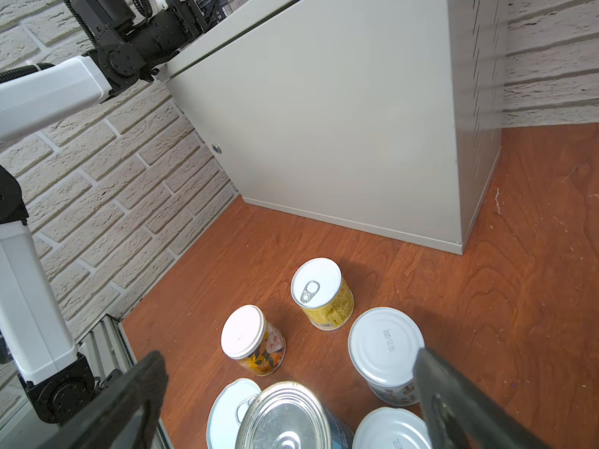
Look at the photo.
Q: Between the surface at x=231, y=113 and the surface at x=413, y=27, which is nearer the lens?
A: the surface at x=413, y=27
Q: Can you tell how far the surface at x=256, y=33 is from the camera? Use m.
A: ~0.294m
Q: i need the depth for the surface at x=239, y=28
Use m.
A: ~0.302m
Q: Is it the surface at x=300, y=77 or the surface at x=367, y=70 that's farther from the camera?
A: the surface at x=300, y=77
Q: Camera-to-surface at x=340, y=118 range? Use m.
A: ~0.310m
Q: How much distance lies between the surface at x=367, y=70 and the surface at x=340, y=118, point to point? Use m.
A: ~0.065m
